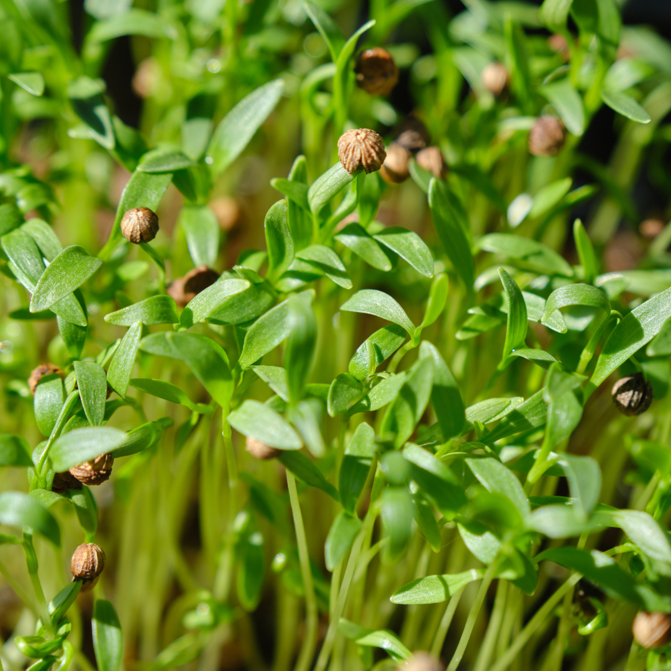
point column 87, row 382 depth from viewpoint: 77 mm
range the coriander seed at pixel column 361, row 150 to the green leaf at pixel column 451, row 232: 14 mm
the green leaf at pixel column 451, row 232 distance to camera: 87 mm
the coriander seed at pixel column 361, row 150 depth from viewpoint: 78 mm
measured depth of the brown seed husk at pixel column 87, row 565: 78 mm
